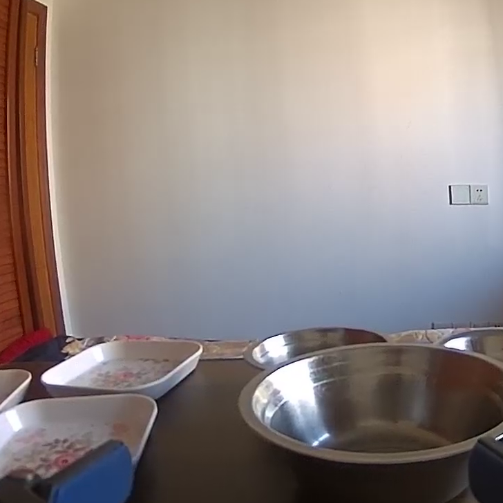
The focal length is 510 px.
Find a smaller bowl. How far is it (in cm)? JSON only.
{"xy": [279, 343], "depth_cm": 46.1}
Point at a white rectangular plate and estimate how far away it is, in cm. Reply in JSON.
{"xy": [37, 437], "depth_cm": 36.4}
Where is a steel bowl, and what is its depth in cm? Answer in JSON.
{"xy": [378, 427], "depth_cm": 34.1}
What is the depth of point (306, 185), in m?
2.10
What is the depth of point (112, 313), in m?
2.33
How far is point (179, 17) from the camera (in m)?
1.98
